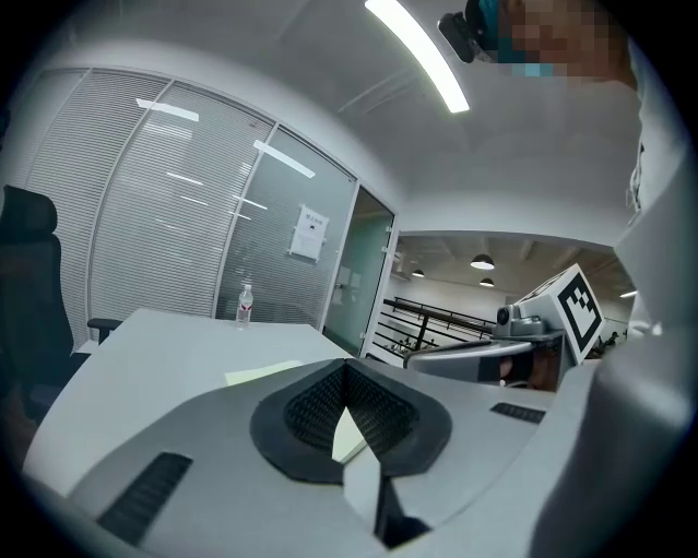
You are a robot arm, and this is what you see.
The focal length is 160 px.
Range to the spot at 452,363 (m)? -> approximately 0.097 m
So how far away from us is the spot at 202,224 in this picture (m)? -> approximately 0.899 m
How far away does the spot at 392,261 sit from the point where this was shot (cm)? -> approximately 248.7 cm
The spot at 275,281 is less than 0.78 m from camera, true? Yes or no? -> no
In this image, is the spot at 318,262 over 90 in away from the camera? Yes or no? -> no
